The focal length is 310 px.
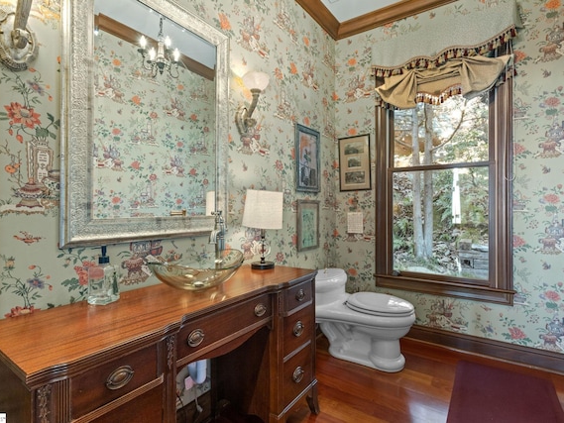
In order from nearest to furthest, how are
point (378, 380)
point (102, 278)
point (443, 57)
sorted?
point (102, 278) < point (378, 380) < point (443, 57)

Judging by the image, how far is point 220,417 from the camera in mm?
1729

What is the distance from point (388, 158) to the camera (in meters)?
2.82

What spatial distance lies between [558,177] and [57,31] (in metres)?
2.99

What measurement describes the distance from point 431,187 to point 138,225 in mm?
2322

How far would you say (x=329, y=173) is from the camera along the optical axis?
2.99 meters

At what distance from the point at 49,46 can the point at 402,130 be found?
2544 mm

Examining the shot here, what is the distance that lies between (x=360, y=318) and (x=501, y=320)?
1.16 metres

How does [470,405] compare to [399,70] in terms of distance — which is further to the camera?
[399,70]

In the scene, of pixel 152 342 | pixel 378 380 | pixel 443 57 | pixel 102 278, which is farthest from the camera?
pixel 443 57

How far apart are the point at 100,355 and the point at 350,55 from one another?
313 centimetres

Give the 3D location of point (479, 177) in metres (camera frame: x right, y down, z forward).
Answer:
(1.60, -0.27, 2.43)

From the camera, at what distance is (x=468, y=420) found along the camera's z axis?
1.66 metres

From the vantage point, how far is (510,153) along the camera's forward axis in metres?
2.27

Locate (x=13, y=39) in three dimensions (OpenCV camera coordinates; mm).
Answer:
(-895, -576, 1068)

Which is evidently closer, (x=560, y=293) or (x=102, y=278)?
(x=102, y=278)

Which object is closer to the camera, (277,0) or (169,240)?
(169,240)

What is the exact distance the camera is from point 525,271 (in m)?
2.24

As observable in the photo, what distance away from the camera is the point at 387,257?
281 cm

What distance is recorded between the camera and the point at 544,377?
6.80 ft

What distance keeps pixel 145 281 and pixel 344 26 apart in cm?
294

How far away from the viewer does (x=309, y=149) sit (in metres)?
2.67

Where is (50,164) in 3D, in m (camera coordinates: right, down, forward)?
(-0.85, -0.17, 1.17)
